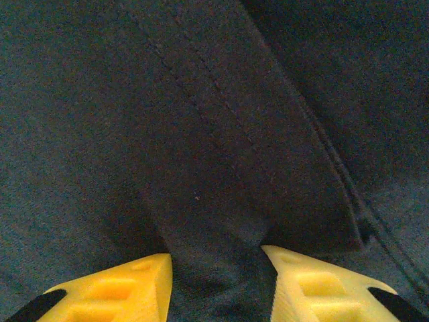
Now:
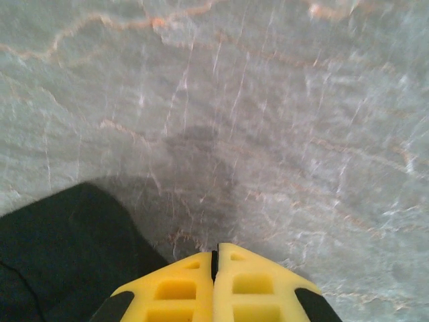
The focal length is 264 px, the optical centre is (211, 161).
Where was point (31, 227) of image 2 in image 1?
out of view
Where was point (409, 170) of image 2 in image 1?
out of view
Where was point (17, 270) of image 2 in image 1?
out of view
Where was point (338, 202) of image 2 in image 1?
out of view
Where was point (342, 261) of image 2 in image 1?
out of view
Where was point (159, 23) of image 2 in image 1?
out of view
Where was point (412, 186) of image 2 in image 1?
out of view
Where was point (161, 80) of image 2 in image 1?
out of view
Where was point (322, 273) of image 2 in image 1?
out of view
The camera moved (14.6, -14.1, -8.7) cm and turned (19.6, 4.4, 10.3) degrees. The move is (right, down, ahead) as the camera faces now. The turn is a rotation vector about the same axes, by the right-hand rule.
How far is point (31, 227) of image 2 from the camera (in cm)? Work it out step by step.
Same point in image 1: out of view, so can't triangulate
Depth ≈ 14.9 cm
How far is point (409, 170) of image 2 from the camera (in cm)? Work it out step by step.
Same point in image 1: out of view, so can't triangulate
Depth ≈ 17.1 cm
